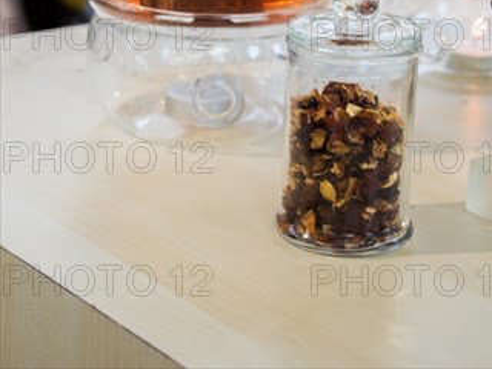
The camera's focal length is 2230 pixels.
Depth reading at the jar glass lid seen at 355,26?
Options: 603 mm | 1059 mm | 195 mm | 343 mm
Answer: 1059 mm
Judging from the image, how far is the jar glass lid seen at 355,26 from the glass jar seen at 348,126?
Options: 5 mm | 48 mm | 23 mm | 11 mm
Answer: 48 mm
